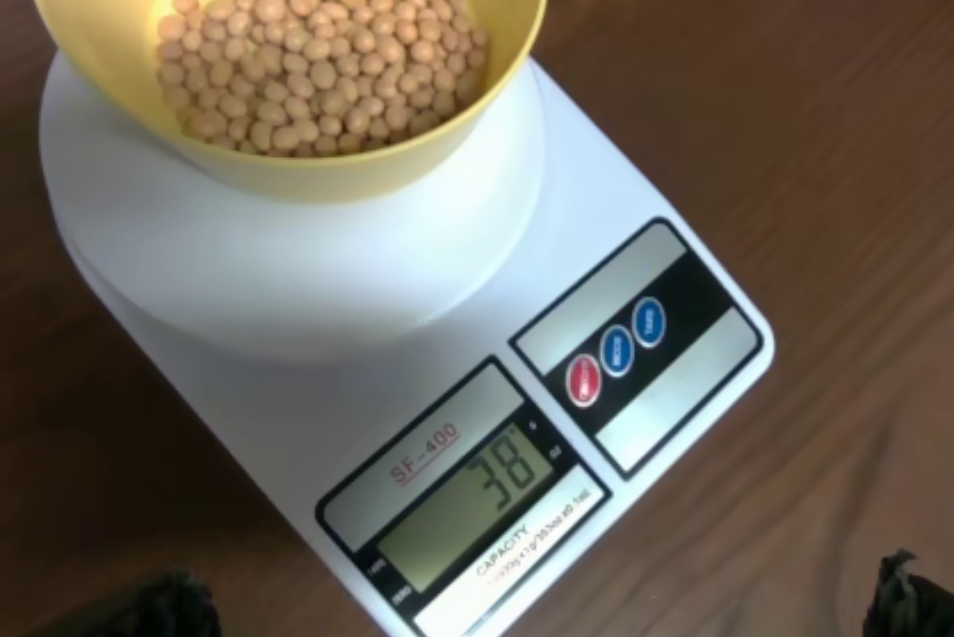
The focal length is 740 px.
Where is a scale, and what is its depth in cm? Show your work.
Pixel: (457, 350)
Opposite edges: (201, 416), (565, 94)
Span in pixels = √((565 − 201)² + (416 − 94)²) = 486 px
Actual span ≈ 15.0 cm
Distance = focal length × actual span ÷ span in pixels = 740 × 15.0 ÷ 486 = 22.8 cm
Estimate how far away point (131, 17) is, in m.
0.192
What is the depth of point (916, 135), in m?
0.294
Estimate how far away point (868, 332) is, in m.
0.266
